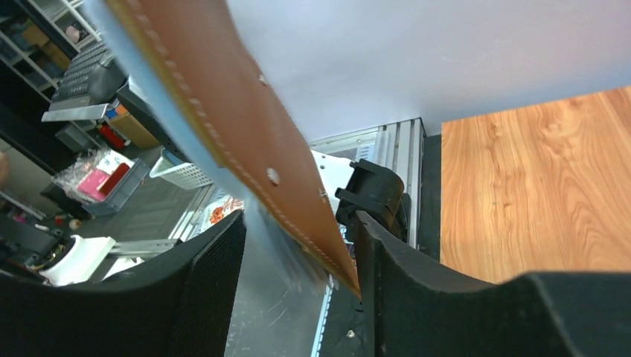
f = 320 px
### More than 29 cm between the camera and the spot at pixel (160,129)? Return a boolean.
True

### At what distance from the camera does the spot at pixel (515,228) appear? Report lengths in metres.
0.413 m or so.

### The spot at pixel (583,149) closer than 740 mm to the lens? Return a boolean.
True

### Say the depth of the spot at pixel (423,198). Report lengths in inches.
Approximately 20.9 in.

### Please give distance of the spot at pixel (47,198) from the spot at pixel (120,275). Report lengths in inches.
Around 167.7 in.

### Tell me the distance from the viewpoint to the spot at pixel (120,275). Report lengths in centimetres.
The depth is 7.6 cm.

